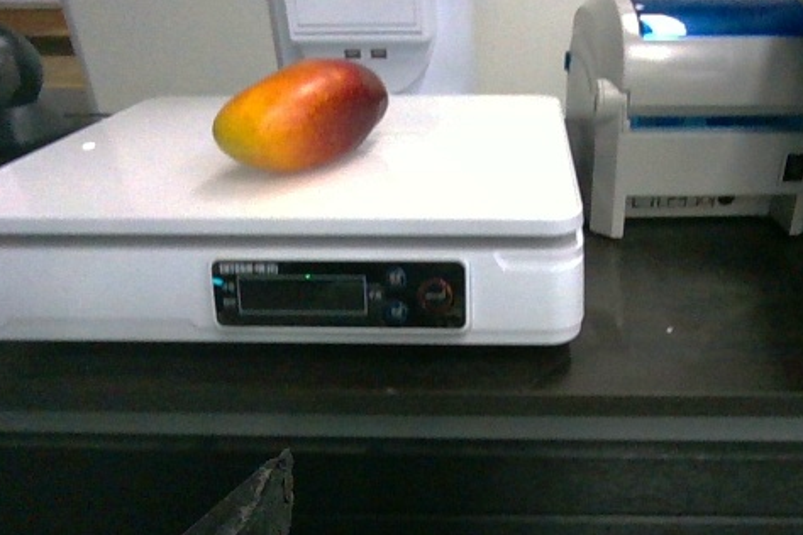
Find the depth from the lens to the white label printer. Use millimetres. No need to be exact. 488 mm.
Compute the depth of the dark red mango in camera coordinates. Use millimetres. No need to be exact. 380 mm.
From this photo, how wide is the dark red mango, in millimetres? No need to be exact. 57 mm.
